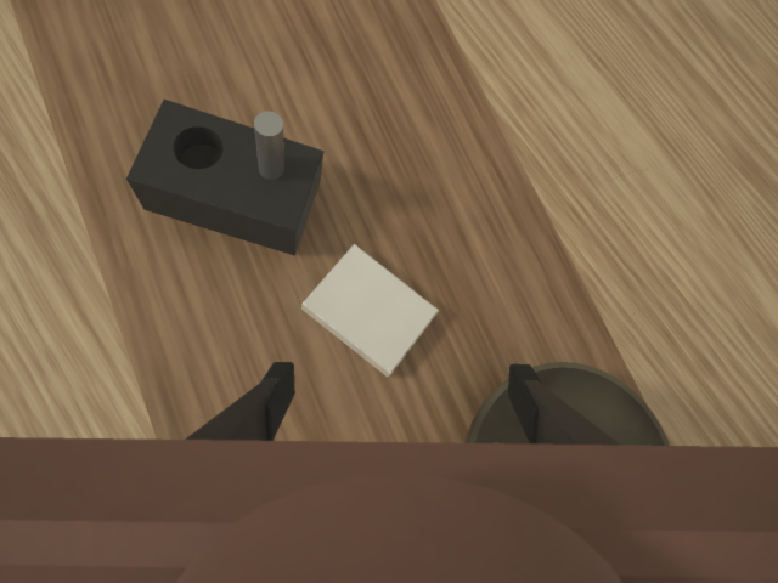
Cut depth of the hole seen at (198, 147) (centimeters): 1.5
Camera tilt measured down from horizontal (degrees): 71
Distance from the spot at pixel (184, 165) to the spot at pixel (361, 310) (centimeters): 10.0
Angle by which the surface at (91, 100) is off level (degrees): 0
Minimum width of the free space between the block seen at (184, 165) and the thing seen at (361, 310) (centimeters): 1.9
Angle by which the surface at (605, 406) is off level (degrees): 63
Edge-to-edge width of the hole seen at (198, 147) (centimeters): 2.1
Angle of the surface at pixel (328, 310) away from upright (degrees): 90
